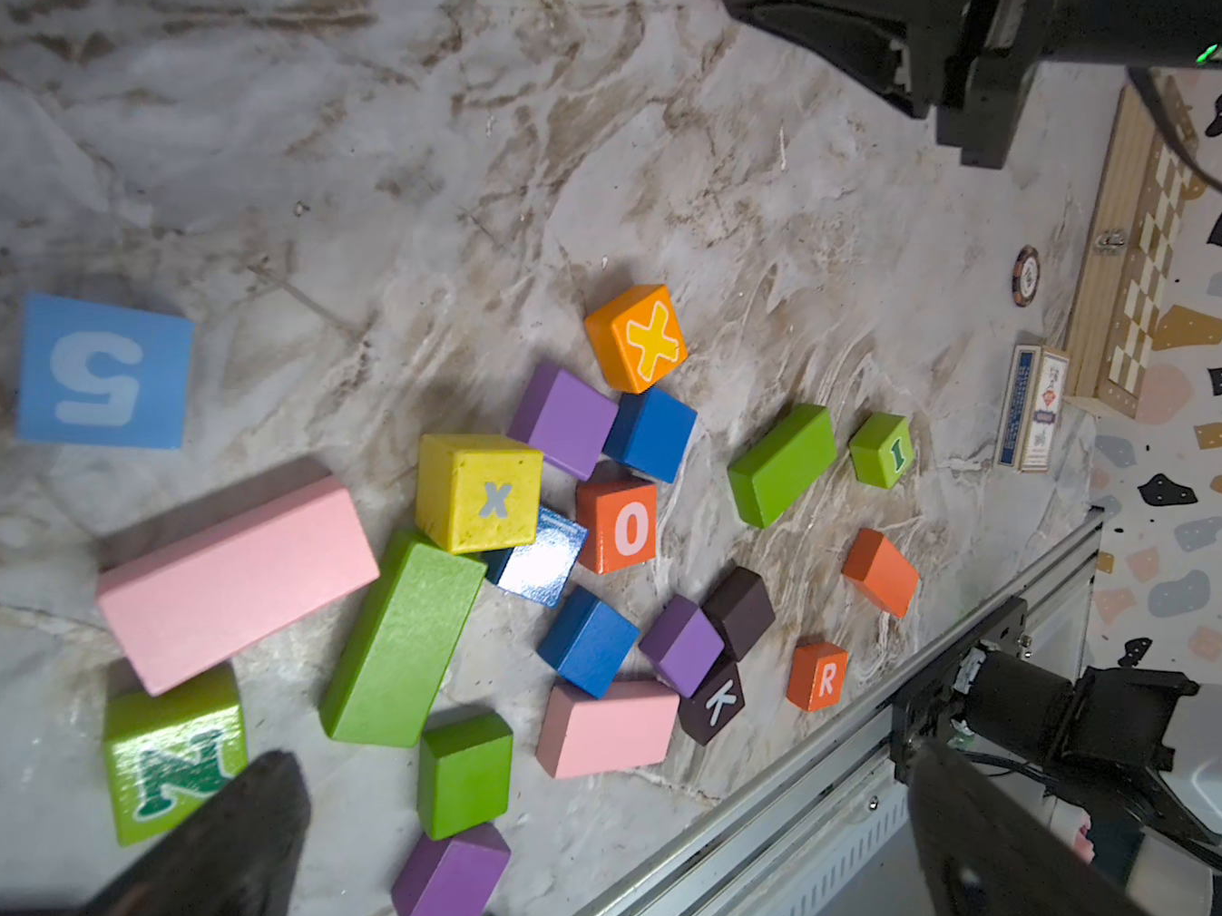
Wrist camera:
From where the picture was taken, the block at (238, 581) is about 161 mm away.
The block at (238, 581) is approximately 31 mm in width.
